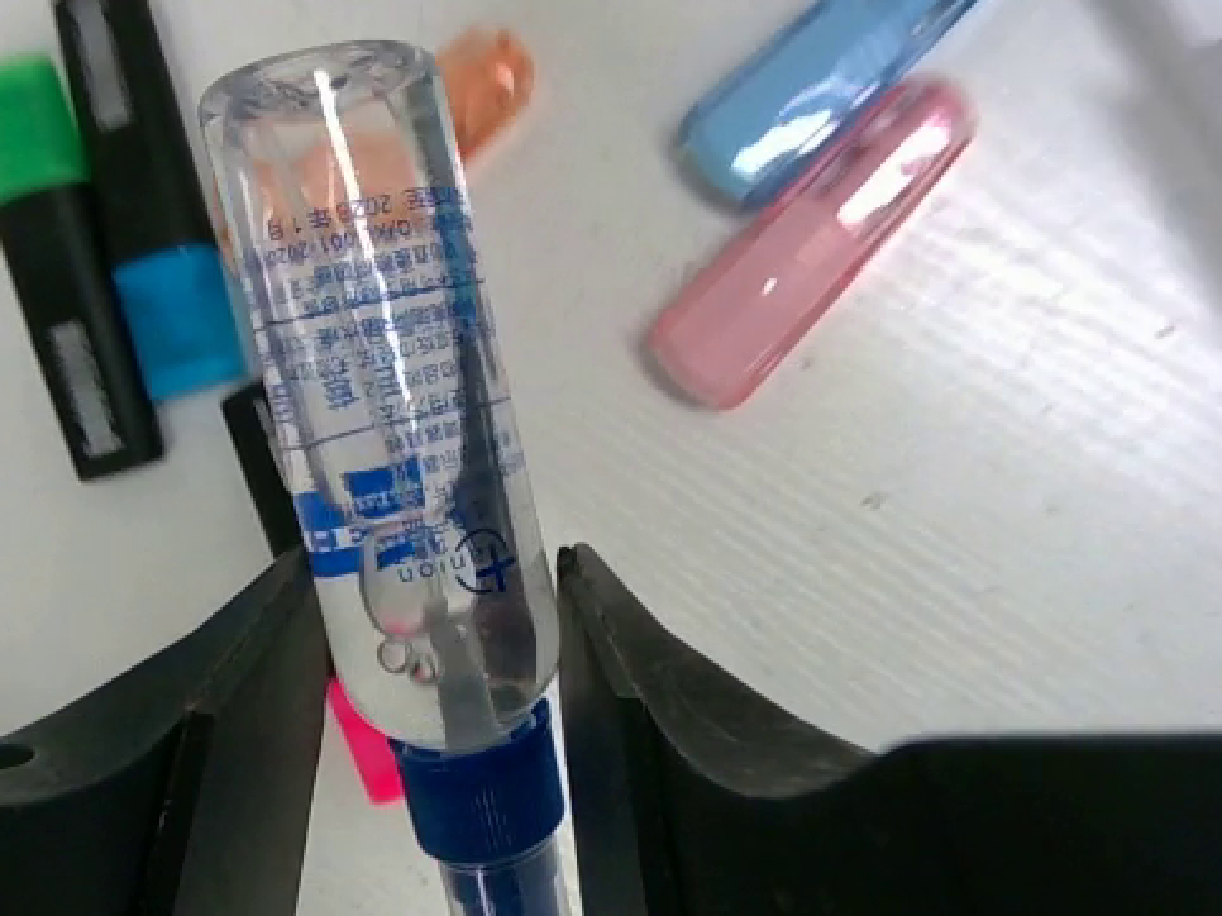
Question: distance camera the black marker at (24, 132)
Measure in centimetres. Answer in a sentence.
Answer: The black marker at (24, 132) is at a depth of 24.3 cm.

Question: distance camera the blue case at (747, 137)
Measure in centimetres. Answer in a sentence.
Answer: The blue case at (747, 137) is at a depth of 21.5 cm.

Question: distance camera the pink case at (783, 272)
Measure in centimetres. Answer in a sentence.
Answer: The pink case at (783, 272) is at a depth of 21.5 cm.

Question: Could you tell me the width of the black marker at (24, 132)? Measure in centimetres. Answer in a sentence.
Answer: The real-world width of the black marker at (24, 132) is close to 2.3 cm.

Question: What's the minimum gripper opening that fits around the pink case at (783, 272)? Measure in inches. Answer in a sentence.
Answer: The pink case at (783, 272) is roughly 0.9 in across.

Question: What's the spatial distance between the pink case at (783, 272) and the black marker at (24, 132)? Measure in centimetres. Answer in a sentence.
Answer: Taking depth into account, the pink case at (783, 272) and the black marker at (24, 132) are 18.3 cm apart.

